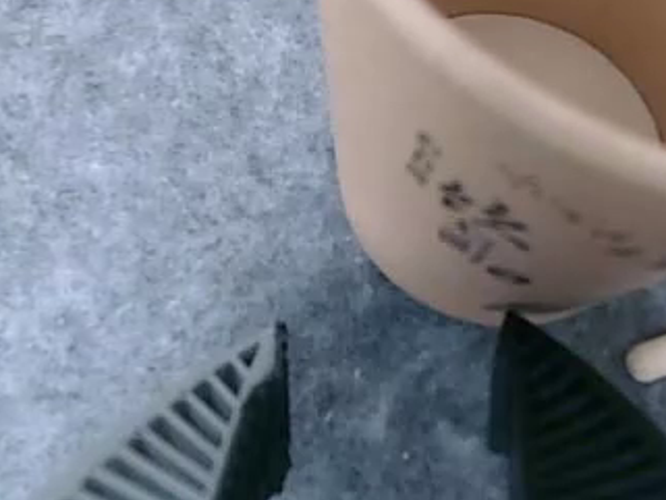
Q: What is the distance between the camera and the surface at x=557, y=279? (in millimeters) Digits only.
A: 94
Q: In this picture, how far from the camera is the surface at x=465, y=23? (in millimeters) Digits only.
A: 144
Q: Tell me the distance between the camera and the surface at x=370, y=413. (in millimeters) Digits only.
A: 138
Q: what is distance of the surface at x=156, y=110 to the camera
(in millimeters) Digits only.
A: 146
